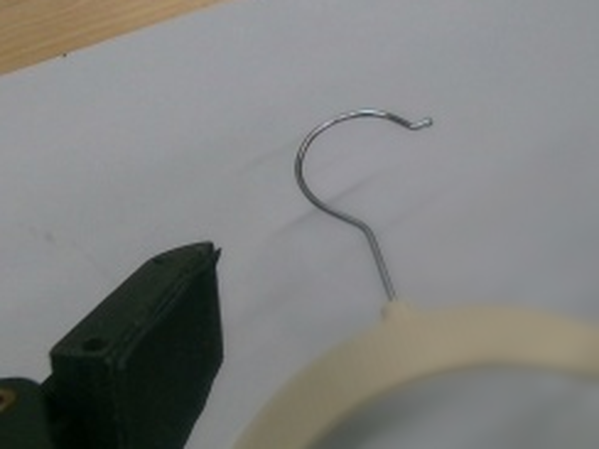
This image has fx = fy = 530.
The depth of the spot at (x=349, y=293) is 201 millimeters.
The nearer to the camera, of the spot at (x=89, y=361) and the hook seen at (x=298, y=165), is the spot at (x=89, y=361).
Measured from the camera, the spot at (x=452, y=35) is 301 millimeters away.
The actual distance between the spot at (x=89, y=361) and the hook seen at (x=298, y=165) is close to 176 millimeters.
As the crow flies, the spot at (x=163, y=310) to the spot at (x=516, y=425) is 143 millimeters.
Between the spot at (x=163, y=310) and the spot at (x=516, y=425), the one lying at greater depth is the spot at (x=516, y=425).
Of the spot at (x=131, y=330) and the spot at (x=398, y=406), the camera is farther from the spot at (x=398, y=406).
